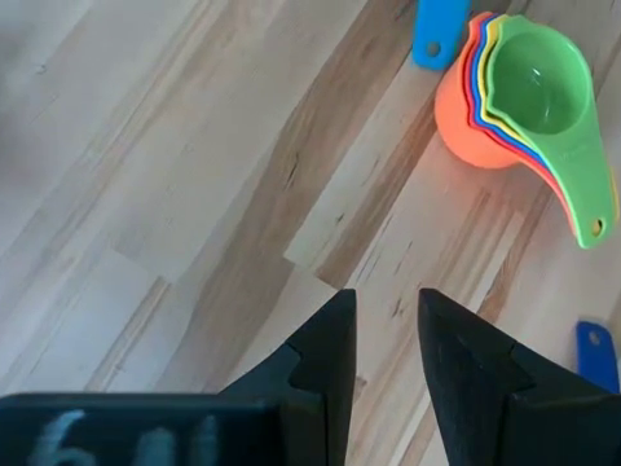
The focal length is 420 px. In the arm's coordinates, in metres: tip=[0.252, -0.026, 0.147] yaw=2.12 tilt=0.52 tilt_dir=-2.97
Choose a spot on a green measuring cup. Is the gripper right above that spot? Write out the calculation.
Green measuring cup: at (538, 77)
Going straight down, the gripper lands at: (319, 299)
Error right in the picture ≈ 0.131 m
Error up in the picture ≈ 0.137 m
Picture right, in the arm's axes = (cos(yaw), sin(yaw)) = (cos(2.12), sin(2.12)) = (-0.522, 0.853)
Picture up, in the arm's axes = (-sin(yaw), cos(yaw)) = (-0.853, -0.522)
Move = error right × picture right + error up × picture up = 0.131 × (-0.522, 0.853) + 0.137 × (-0.853, -0.522) = (-0.185, 0.040) m
Goal = tip + move = (0.252, -0.026) + (-0.185, 0.040) = (0.067, 0.014) m
Distance to move = √((-0.185)² + 0.040²) = 0.189 m
Lined up (within 0.02 m)? 0.189 ≥ 0.02, so no
